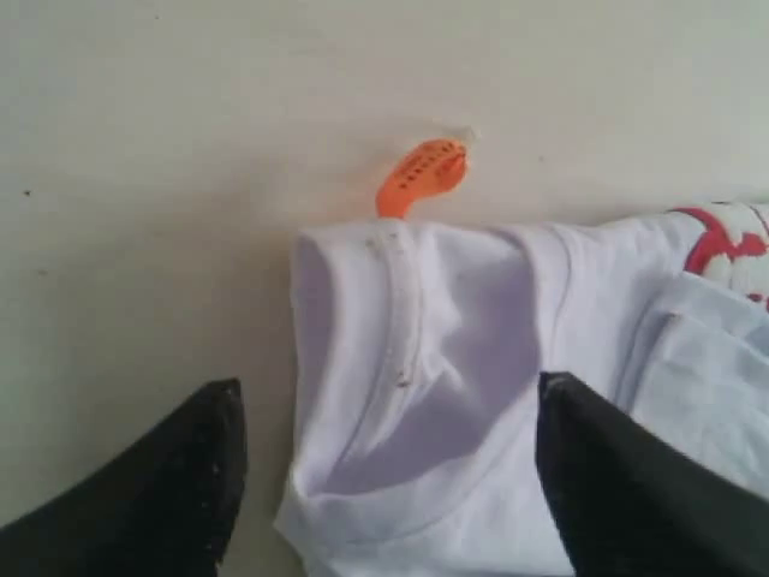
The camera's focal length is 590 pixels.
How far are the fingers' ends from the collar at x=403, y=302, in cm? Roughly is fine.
about 4 centimetres

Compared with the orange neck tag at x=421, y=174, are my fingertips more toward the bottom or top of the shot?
bottom

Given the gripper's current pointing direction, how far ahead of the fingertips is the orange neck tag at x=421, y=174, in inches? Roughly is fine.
about 3 inches

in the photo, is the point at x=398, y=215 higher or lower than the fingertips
higher

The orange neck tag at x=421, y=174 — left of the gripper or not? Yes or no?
no

